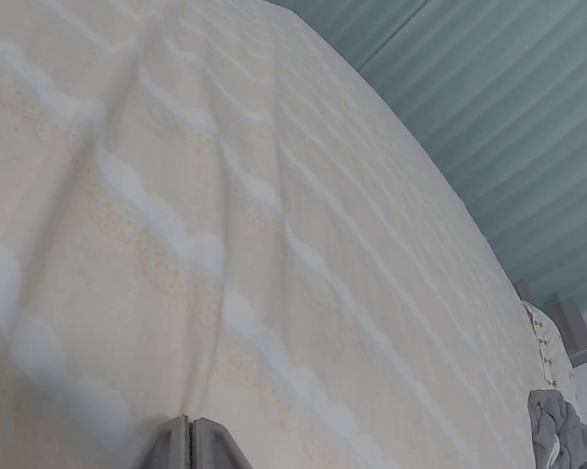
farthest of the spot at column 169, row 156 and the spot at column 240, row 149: the spot at column 240, row 149
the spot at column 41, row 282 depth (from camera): 7.8 centimeters
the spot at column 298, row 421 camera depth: 13.1 centimeters
